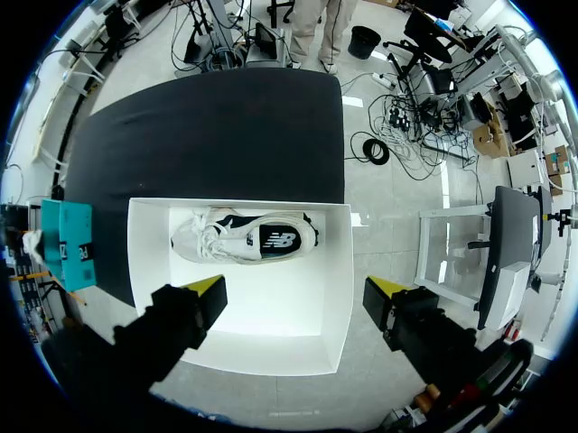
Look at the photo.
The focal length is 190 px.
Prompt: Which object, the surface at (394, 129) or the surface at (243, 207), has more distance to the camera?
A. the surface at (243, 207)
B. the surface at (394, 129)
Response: B.

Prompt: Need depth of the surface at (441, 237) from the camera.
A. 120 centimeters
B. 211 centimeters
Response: A.

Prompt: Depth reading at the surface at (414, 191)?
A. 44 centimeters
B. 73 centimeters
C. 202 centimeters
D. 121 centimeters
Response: D.

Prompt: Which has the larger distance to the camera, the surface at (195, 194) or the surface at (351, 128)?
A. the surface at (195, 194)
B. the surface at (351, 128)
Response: B.

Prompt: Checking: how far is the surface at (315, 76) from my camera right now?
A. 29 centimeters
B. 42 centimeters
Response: B.

